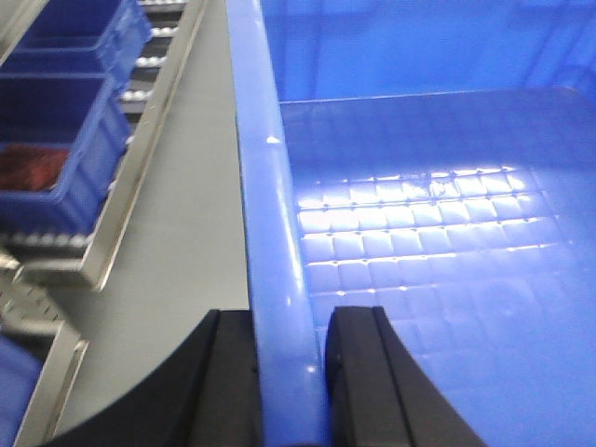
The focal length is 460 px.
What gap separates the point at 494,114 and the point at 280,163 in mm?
301

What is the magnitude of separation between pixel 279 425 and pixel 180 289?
1.07 meters

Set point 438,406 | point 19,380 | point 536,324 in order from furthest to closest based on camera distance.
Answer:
point 19,380, point 536,324, point 438,406

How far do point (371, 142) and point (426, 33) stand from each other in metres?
0.10

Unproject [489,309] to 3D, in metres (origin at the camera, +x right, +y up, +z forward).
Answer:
(0.123, -0.065, 0.279)

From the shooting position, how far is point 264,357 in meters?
0.10

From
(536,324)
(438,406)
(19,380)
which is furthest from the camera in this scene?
(19,380)

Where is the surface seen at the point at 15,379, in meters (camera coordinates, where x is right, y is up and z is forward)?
(-0.507, -0.332, 0.867)

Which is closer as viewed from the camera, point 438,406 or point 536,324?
point 438,406

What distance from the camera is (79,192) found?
1061mm

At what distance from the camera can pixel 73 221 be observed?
42.64 inches

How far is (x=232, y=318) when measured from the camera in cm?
10.4

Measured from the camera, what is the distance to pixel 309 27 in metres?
0.34

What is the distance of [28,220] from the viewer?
107.8 cm

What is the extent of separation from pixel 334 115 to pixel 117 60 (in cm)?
114.8

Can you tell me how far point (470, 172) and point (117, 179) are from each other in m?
1.01

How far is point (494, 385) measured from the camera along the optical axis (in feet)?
0.84

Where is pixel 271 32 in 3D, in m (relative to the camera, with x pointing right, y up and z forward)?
(-0.011, 0.124, 0.335)

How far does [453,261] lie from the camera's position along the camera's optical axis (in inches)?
11.65

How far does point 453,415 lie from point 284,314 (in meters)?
0.04

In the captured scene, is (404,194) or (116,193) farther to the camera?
(116,193)

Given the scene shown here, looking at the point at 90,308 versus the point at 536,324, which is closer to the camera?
the point at 536,324

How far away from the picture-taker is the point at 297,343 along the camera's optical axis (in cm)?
10.1
